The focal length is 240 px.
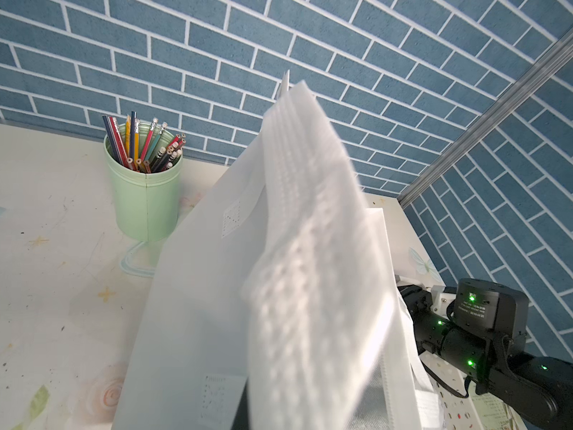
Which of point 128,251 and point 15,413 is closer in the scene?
point 15,413

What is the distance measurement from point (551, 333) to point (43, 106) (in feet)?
3.846

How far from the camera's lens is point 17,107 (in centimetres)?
45.0

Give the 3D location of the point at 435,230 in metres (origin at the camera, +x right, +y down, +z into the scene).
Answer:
(0.477, 0.051, 0.819)

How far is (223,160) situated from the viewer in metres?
0.642

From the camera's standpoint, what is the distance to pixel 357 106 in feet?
2.025

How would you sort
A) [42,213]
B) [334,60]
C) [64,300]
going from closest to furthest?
[64,300]
[42,213]
[334,60]

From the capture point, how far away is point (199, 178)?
22.07 inches

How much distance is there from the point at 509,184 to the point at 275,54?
2.156ft

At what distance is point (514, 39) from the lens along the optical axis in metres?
0.583

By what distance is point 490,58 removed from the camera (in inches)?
23.76

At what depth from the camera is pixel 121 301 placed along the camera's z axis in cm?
34.6

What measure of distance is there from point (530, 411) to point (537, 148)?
1.965ft

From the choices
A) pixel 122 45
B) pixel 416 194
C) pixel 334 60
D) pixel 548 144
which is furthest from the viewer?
pixel 416 194

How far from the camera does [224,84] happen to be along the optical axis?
0.508 metres

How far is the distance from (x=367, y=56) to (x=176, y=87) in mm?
400

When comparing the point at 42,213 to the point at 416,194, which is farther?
the point at 416,194

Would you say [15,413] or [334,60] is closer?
[15,413]

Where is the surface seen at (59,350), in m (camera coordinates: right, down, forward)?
(-0.299, 0.166, 0.283)

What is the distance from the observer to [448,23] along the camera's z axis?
52.7 cm

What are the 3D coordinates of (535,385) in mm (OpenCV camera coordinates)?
(278, 178, 281)

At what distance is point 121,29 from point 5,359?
49.0 centimetres

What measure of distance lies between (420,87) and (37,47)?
0.777 meters
